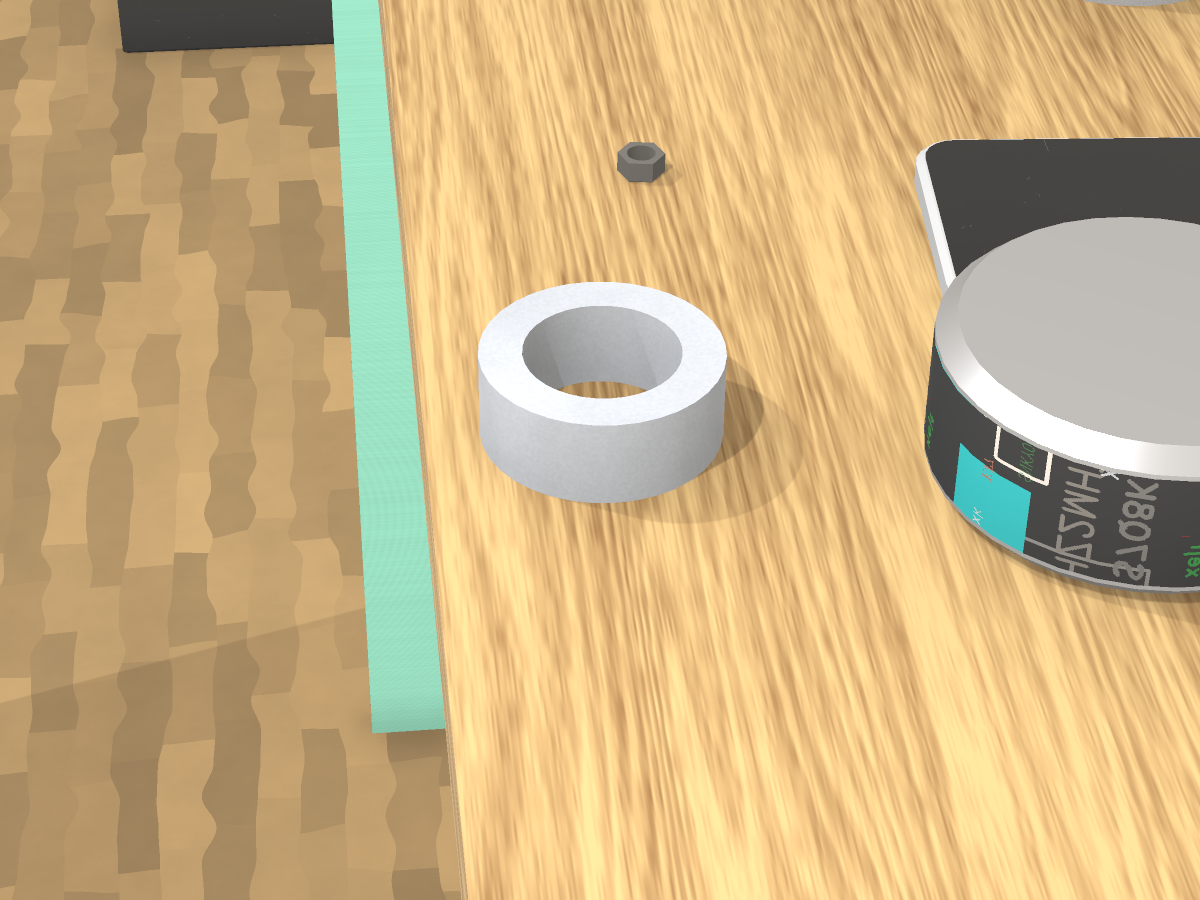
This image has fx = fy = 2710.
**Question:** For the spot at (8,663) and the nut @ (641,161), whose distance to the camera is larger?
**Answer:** I think the spot at (8,663).

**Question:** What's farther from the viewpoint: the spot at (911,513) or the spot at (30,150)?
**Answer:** It would be the spot at (30,150).

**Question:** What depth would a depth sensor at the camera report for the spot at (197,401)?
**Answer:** Around 214 cm.

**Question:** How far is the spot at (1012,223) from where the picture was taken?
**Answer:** Depth: 60 cm.

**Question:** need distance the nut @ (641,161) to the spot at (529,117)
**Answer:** About 4 cm.

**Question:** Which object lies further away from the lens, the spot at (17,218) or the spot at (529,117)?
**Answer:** The spot at (17,218) is the more distant one.

